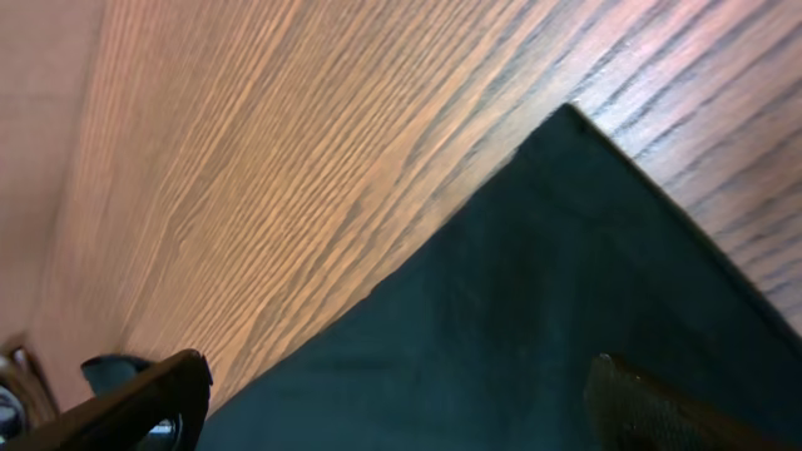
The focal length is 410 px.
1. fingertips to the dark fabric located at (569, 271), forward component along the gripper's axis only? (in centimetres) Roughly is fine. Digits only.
5
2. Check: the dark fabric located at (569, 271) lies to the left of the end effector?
No
